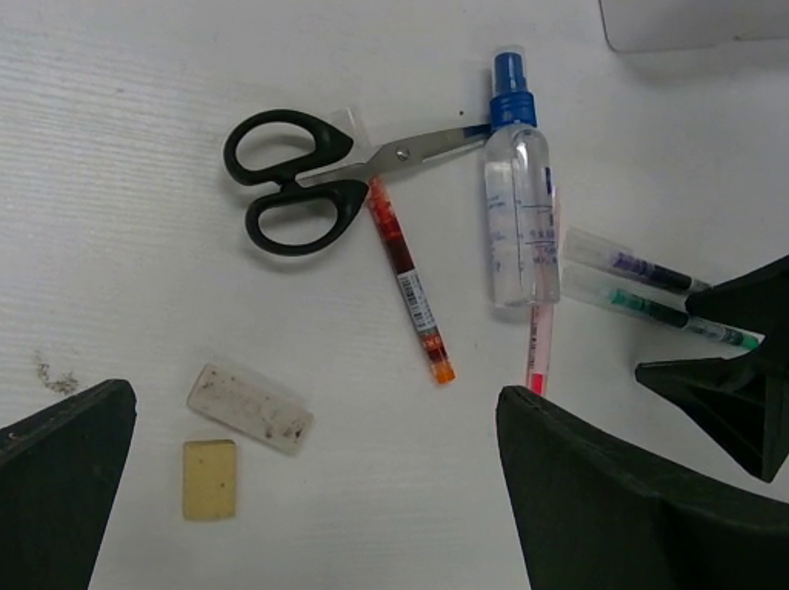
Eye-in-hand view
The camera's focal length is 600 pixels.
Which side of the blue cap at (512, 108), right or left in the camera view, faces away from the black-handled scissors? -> Right.
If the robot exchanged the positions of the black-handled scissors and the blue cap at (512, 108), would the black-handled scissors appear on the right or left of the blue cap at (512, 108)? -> Right.
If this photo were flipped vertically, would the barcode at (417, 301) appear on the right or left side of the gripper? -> Right.
